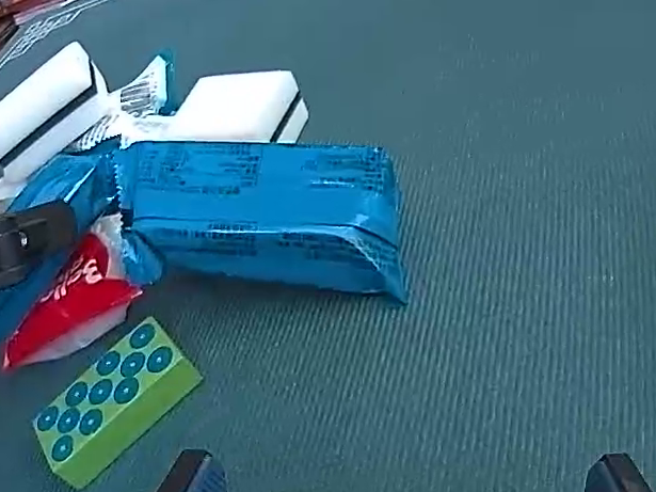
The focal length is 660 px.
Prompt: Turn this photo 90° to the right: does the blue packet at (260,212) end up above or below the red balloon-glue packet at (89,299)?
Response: Below.

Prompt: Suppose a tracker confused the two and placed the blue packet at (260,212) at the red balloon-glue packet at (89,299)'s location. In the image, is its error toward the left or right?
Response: Left.

